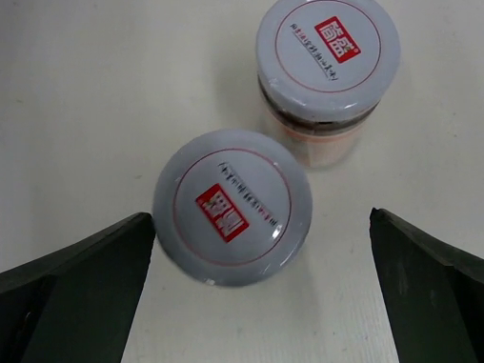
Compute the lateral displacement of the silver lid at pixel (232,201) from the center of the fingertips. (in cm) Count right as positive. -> -1.0
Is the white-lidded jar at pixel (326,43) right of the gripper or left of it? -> right
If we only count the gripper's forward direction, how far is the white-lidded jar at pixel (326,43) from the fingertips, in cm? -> 6.1
